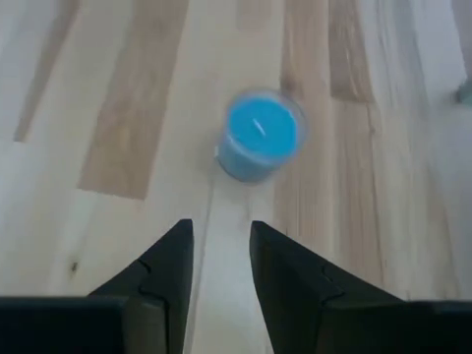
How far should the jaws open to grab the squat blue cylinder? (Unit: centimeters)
4.9

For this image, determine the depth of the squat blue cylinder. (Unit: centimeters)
20.0

